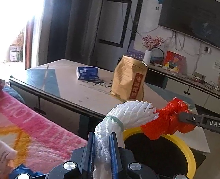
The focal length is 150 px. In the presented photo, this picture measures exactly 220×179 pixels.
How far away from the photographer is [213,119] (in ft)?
0.58

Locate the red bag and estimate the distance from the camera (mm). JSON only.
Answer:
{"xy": [166, 120], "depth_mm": 255}

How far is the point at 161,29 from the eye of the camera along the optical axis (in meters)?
2.06

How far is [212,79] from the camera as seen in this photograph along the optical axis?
77.14 inches

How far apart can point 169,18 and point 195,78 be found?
3.205ft

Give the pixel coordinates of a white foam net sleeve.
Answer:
(127, 114)

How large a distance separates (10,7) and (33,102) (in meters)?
2.01

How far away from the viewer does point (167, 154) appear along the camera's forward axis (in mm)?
496

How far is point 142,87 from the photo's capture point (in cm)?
80.1

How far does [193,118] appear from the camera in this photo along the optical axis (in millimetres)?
231

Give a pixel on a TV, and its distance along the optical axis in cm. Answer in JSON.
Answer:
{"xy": [198, 16], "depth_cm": 173.7}

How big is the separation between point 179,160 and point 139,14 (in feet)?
7.30

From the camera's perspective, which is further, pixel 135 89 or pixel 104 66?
pixel 104 66

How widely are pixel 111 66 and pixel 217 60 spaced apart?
5.808 ft

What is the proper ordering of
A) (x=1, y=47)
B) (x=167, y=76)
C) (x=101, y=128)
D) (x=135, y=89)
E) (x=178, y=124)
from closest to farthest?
(x=101, y=128) → (x=178, y=124) → (x=135, y=89) → (x=167, y=76) → (x=1, y=47)

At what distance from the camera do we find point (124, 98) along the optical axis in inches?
32.91

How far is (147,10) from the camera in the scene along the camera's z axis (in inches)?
81.16

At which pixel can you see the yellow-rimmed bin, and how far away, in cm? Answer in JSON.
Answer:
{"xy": [188, 154], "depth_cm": 41.9}

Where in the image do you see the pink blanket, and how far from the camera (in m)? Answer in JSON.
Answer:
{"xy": [45, 125], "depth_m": 0.345}

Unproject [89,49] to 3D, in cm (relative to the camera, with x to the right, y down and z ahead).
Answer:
(-31.5, -62.2, 222.7)

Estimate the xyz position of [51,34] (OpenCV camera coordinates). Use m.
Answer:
(-0.721, -0.709, 1.699)

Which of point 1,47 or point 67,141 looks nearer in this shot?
point 67,141
